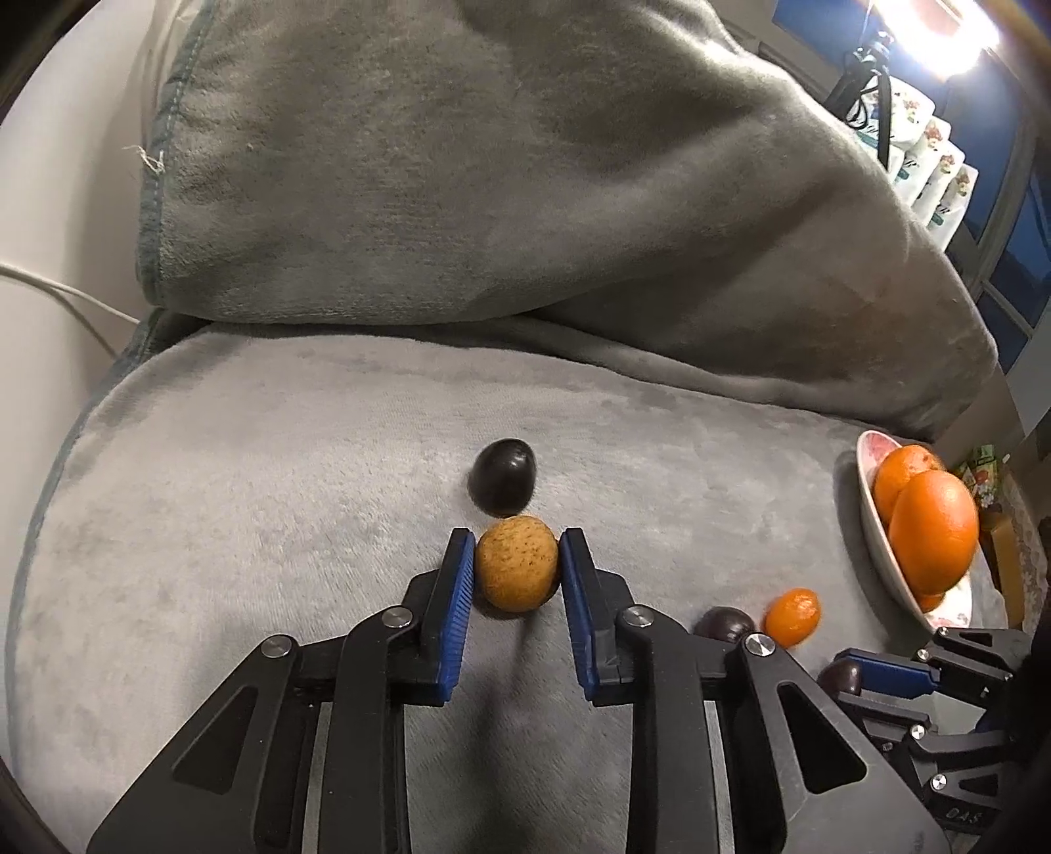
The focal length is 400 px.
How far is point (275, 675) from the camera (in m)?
0.06
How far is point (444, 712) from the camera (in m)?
0.10
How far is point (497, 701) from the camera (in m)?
0.10
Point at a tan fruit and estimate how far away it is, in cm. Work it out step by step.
Pixel: (516, 556)
Opposite edges: (514, 516), (517, 612)
Span in pixels = sqrt((517 - 514)^2 + (612 - 516)^2) = 96 px
True span ≈ 2.9 cm
Depth = focal length * true span / span in pixels = 400 * 2.9 / 96 = 12.1 cm
